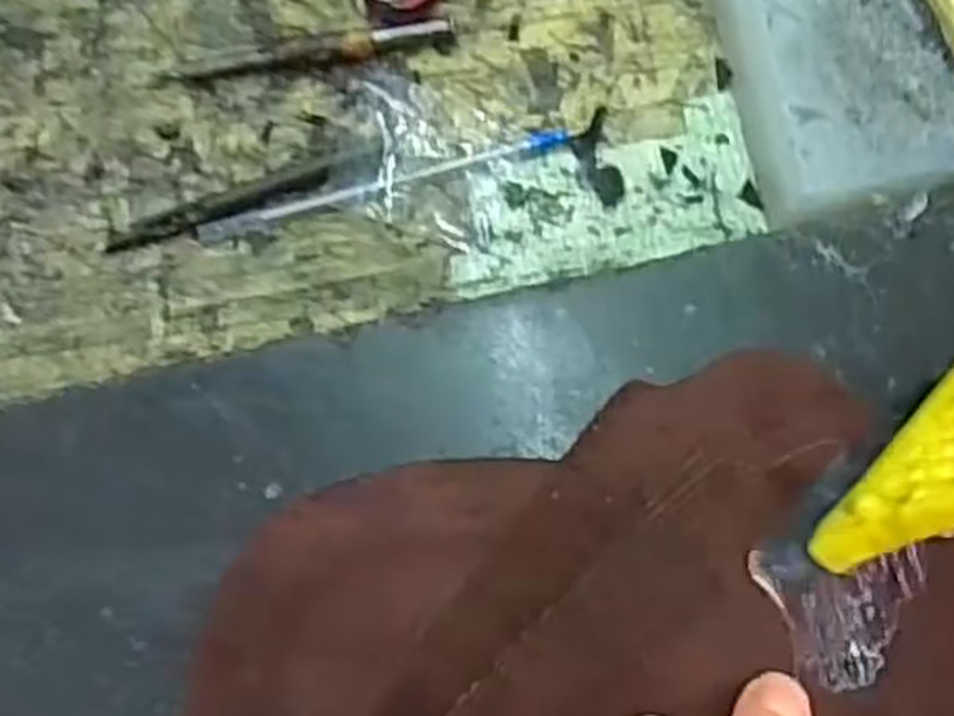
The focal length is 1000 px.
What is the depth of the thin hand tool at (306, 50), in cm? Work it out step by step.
Opposite edges: (161, 78), (455, 29)
Physical span parallel to the image plane ≈ 7.9 cm
Span in pixels = √((455 - 161)² + (78 - 29)²) = 298 px
Depth = focal length · physical span / span in pixels = 1000 · 7.9 / 298 = 26.5 cm
